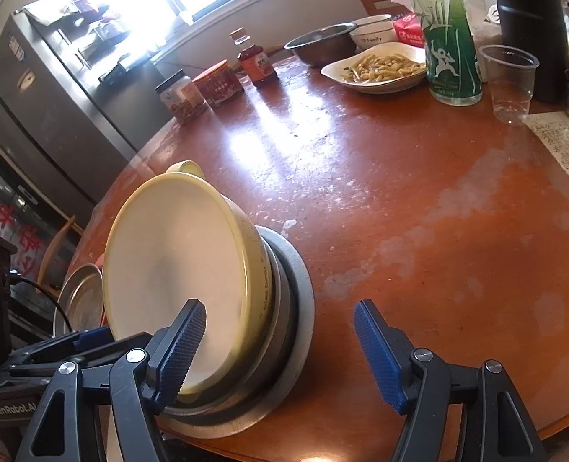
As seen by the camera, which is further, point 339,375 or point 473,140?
point 473,140

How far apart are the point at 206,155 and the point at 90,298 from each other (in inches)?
11.44

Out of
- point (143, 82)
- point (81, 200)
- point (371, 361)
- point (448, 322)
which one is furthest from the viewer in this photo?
point (81, 200)

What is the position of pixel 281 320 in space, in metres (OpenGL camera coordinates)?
(-0.001, -0.040, -0.112)

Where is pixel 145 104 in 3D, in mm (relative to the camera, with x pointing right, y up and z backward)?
(-707, 651, -1064)

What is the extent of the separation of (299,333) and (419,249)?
101 mm

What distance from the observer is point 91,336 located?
0.144 meters

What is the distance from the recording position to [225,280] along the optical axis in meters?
0.132

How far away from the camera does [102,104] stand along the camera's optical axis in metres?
0.816

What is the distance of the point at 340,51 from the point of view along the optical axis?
417mm

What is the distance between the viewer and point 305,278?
0.442 ft

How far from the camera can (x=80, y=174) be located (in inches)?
39.35

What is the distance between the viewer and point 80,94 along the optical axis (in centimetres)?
70.5

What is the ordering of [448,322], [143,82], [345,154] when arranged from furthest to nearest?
[143,82] → [345,154] → [448,322]

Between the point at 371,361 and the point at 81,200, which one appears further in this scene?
the point at 81,200

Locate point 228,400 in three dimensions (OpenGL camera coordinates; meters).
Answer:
(-0.025, -0.075, -0.095)

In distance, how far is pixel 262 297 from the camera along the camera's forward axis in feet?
0.335

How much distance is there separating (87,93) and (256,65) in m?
0.843

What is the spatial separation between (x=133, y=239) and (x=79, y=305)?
243 millimetres

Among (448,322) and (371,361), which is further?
(448,322)

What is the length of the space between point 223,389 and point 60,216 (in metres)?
1.980

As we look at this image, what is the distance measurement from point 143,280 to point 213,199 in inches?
3.21

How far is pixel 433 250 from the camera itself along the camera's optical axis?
15.3cm
